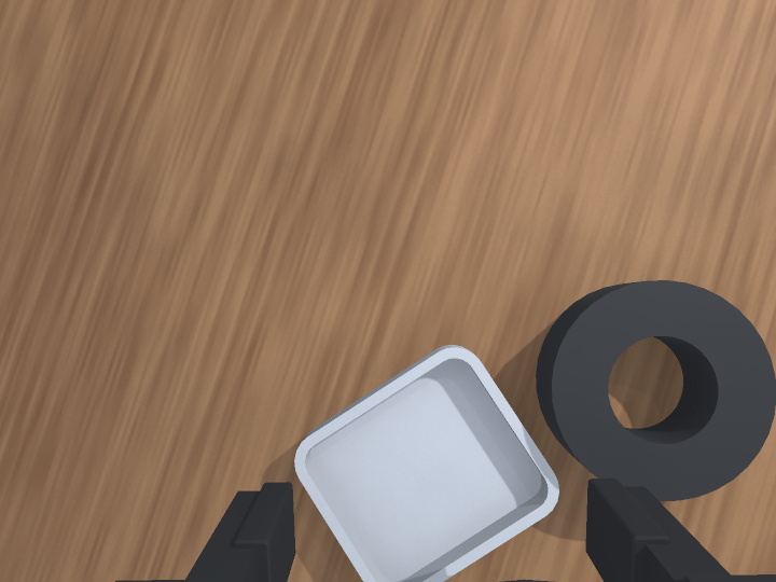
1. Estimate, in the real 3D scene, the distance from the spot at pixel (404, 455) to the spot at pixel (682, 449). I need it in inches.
3 in.
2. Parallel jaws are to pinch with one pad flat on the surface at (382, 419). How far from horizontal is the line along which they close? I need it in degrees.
90 degrees.
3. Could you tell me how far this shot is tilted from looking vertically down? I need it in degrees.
3 degrees.
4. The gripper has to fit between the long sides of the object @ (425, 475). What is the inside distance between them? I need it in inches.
2 in.
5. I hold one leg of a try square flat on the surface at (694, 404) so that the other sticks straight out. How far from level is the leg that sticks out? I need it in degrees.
0 degrees.
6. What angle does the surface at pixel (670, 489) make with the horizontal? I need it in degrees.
0 degrees.
